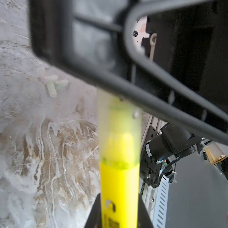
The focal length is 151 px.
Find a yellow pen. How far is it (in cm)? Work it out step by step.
Position in the image: (119, 177)
Edges: (100, 166), (139, 165)
Apparent size = √((139 - 100)² + (166 - 165)²) = 39 px
Real size ≈ 1.6 cm
Depth = focal length · real size / apparent size = 151 · 1.6 / 39 = 6.2 cm
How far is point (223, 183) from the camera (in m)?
0.708
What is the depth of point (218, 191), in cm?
63.0
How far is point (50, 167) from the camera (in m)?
0.264
